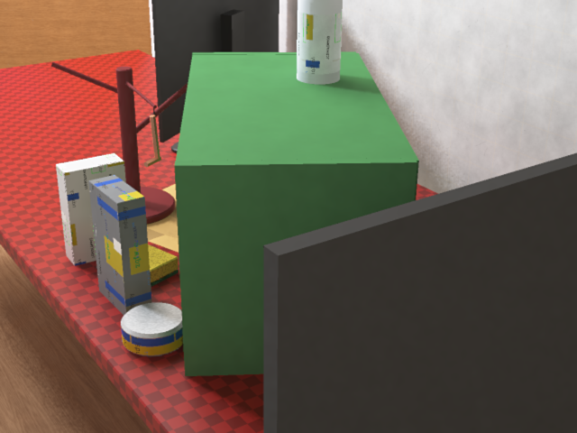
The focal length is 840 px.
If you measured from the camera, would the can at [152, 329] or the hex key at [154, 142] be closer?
the can
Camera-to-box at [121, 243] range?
around 1.113 m
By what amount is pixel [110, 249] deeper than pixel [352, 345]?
around 0.442 m
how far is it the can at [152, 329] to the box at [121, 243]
around 0.126 m
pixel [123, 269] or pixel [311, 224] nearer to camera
pixel [311, 224]
